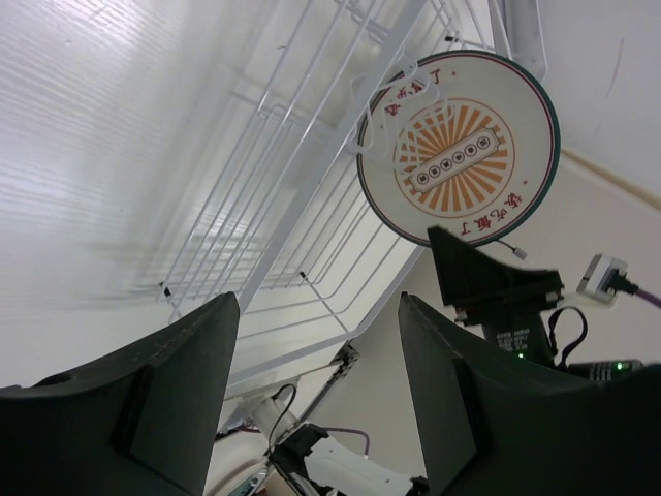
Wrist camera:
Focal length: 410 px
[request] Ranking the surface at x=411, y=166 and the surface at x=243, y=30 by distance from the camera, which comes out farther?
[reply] surface at x=411, y=166
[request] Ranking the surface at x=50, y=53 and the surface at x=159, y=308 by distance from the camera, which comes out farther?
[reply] surface at x=159, y=308
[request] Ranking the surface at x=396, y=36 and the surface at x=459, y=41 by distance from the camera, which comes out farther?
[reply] surface at x=459, y=41
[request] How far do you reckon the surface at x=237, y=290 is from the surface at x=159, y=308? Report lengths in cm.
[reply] 10.3
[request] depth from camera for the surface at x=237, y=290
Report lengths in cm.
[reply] 48.7
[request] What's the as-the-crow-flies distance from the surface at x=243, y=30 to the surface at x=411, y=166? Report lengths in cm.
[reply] 20.2
